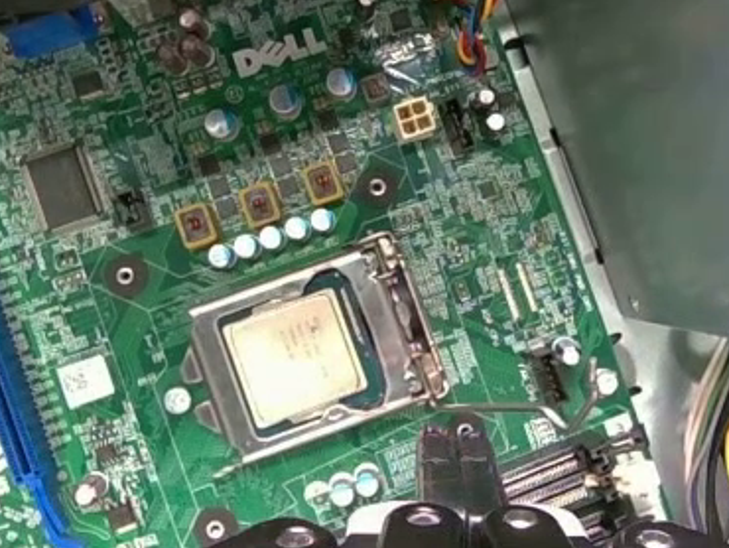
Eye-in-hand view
**Question:** So how far away from us is point <111, 154> in this picture?
**Answer:** approx. 22 cm

**Question:** Tell me which of point <633, 135> and point <590, 450> sits nearer to the lens.
**Answer:** point <633, 135>

**Question:** Can you estimate how far point <265, 365> is from point <111, 154>?
**Answer:** approx. 7 cm

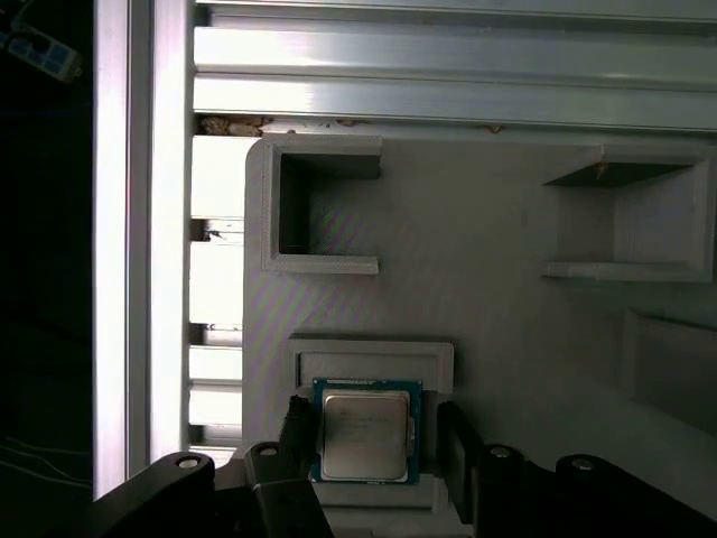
**Question:** So how far away from us is point <345, 231> in this picture?
**Answer:** approx. 16 cm

**Question:** Can you estimate how far point <269, 297> is from point <466, 237>?
**Answer:** approx. 8 cm

